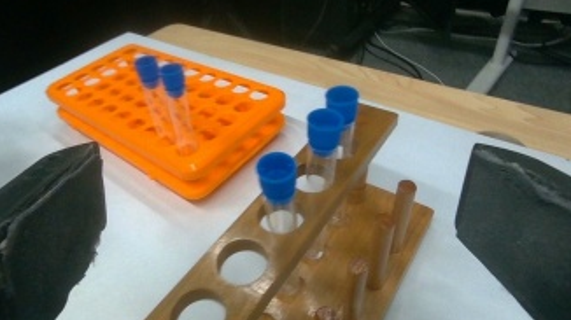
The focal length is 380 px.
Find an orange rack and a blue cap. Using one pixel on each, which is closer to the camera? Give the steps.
Orange rack: at (237, 105), depth ≈ 33.5 cm
Blue cap: at (275, 163), depth ≈ 15.6 cm
Compare the depths: 15.6 < 33.5
Closer: blue cap
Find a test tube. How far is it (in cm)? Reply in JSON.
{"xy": [170, 72], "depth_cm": 24.7}
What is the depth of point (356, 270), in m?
0.171
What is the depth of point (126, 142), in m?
0.325
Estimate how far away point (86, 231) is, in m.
0.077
